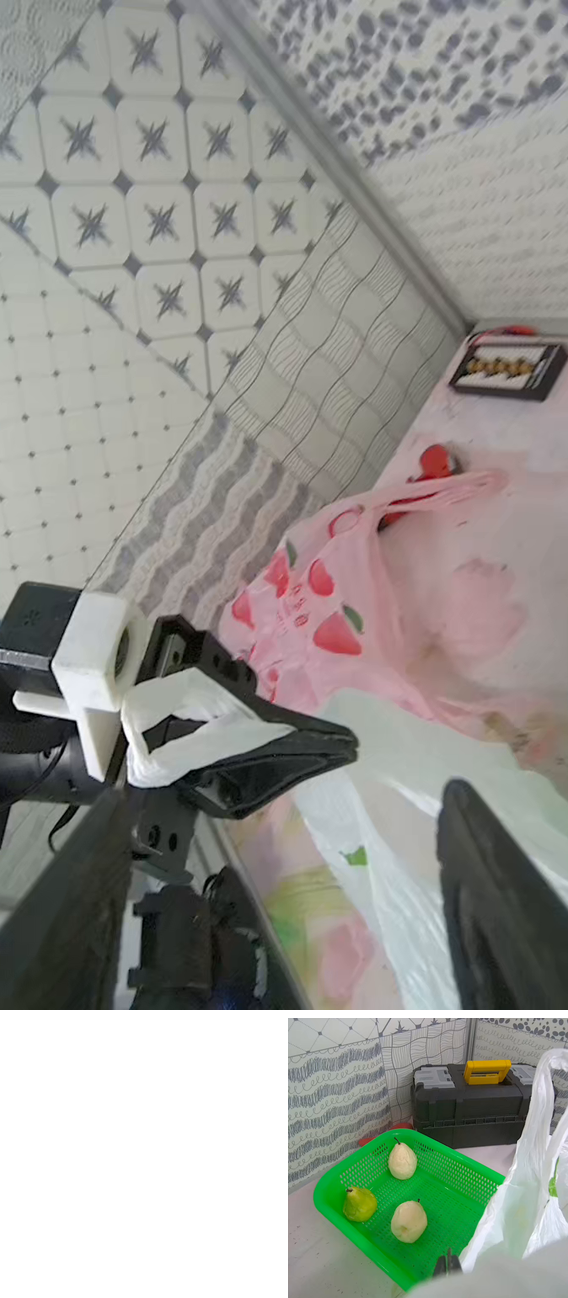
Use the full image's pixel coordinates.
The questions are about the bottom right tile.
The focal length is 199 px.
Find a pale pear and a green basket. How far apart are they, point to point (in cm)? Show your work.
Pale pear: pixel (402, 1162), depth ~ 47.5 cm
Green basket: pixel (445, 1198), depth ~ 48.9 cm
Offset across the image ~ 13.1 cm
Depth offset = 48.9 - 47.5 = 1.4 cm
Distance = sqrt(offset across the image**2 + depth offset**2) = sqrt(13.1**2 + 1.4**2) = 13.2 cm
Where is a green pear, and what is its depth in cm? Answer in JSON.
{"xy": [359, 1203], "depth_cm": 39.3}
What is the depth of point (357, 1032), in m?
0.466
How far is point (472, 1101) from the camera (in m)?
0.513
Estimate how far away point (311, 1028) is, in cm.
39.7
